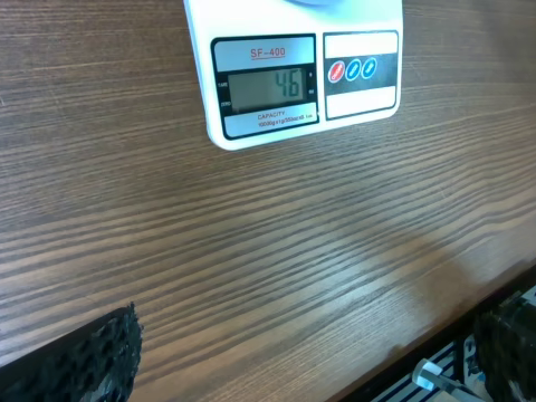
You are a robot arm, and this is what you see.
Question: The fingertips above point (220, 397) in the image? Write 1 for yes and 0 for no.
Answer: 1

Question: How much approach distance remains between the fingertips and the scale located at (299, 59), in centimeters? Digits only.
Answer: 16

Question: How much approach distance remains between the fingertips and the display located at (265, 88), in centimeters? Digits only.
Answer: 15

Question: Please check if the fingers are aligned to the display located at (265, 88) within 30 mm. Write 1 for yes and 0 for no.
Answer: 0

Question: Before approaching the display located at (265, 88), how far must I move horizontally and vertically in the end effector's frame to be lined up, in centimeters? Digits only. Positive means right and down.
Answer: -3, -4

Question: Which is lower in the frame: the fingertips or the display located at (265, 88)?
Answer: the fingertips

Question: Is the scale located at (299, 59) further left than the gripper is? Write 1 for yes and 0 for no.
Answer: 1

